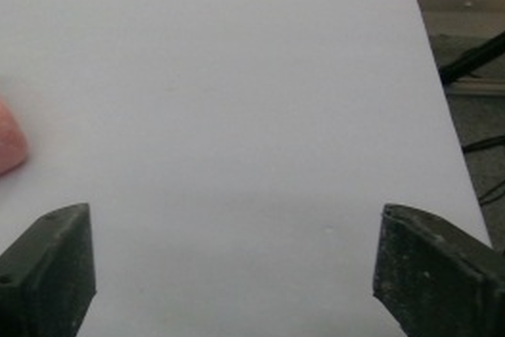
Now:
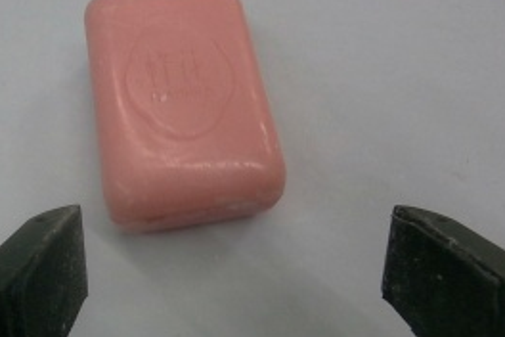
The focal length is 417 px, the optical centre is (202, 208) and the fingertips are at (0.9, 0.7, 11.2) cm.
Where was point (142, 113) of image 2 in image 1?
out of view
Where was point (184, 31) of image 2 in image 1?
out of view
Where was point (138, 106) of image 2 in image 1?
out of view
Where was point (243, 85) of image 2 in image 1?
out of view
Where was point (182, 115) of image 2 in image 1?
out of view
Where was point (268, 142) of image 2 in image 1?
out of view
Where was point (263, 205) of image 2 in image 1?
[7, 143]
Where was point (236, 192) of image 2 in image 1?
out of view
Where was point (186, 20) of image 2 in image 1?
out of view
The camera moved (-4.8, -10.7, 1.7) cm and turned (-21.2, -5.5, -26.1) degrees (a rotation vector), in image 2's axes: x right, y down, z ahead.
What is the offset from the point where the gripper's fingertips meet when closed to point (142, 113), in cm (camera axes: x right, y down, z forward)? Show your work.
In image 1: out of view, so can't triangulate
Depth by eye ≈ 11.9 cm
Right of the camera = (x - centre x) × depth / focal length = (142 - 202) × 11.9 / 417 = -1.7 cm
Down from the camera = (y - centre y) × depth / focal length = (113 - 208) × 11.9 / 417 = -2.7 cm
From the fingertips = (right, down, depth) - fingertips = (-1.7, -2.7, 11.9) - (0.9, 0.7, 11.2) = (-2.6, -3.4, 0.7) cm
Is that point where the fingertips would close? no
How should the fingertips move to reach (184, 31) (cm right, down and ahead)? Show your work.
In image 1: out of view, so can't triangulate
Depth by eye ≈ 12.8 cm
Right of the camera = (x - centre x) × depth / focal length = (184 - 202) × 12.8 / 417 = -0.6 cm
Down from the camera = (y - centre y) × depth / focal length = (31 - 208) × 12.8 / 417 = -5.4 cm
From the fingertips = (right, down, depth) - fingertips = (-0.6, -5.4, 12.8) - (0.9, 0.7, 11.2) = (-1.5, -6.1, 1.6) cm
Is that point where the fingertips would close? no
